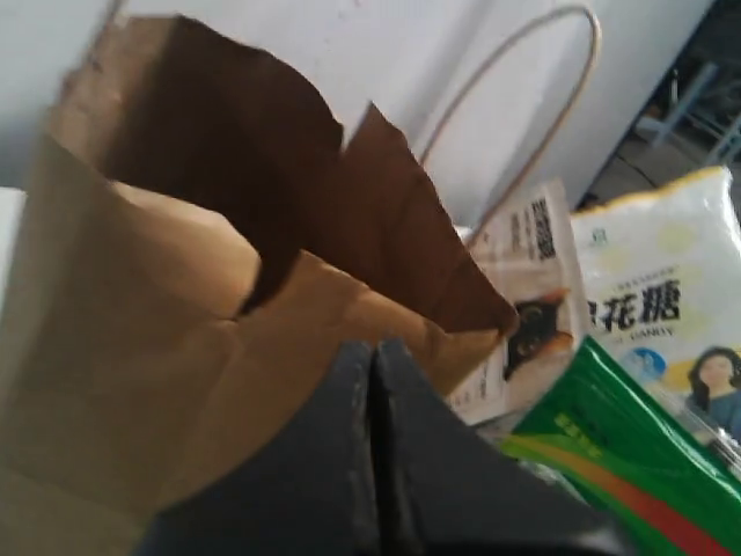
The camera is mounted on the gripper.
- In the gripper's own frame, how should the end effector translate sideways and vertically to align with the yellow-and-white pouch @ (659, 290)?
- Aligning the claw with the yellow-and-white pouch @ (659, 290) in the gripper frame takes 20.1 cm right and 9.3 cm down.
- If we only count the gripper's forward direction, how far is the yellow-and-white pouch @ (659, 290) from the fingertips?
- Measured along the approach axis, the fingertips are short of the yellow-and-white pouch @ (659, 290) by 26.4 cm.
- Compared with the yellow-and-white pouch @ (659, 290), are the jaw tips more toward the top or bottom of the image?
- The jaw tips are closer to the bottom edge than the yellow-and-white pouch @ (659, 290).
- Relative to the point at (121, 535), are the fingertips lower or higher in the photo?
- In the photo, the fingertips appear higher than the point at (121, 535).
